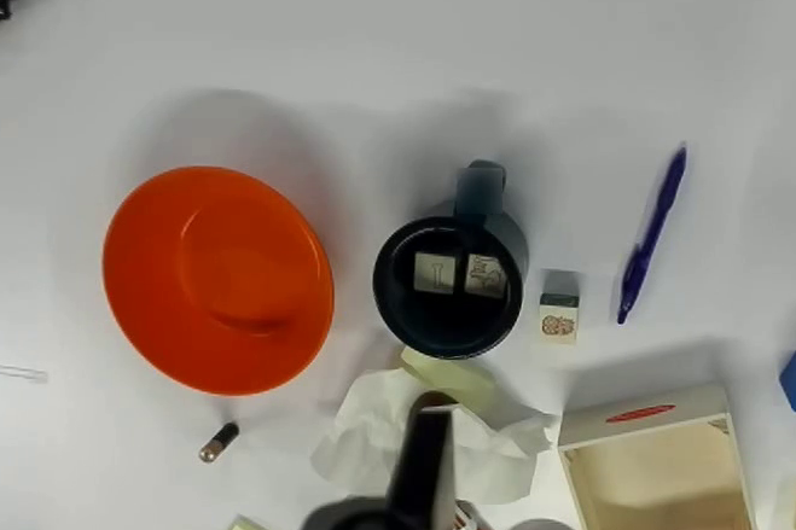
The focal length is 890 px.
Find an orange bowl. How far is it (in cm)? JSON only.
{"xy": [216, 274], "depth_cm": 71.4}
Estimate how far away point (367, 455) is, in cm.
74.6
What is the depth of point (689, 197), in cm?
66.0
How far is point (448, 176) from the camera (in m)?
0.676
